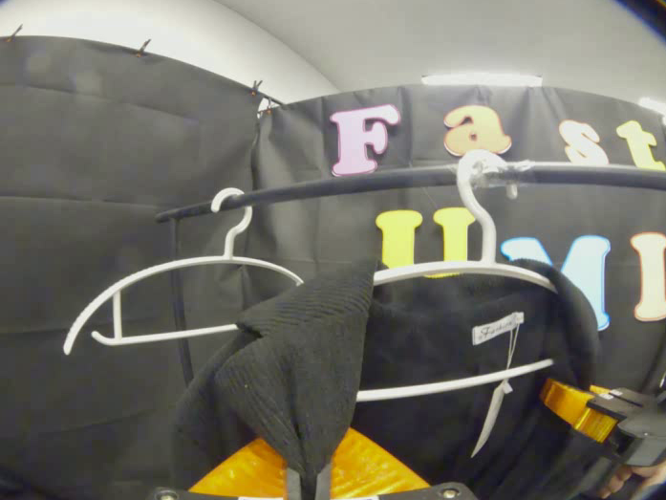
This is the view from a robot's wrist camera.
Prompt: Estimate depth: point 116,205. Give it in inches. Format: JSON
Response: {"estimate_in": 29.2}

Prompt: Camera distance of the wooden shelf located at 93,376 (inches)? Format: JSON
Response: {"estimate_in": null}

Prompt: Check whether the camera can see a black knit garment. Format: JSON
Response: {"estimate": true}

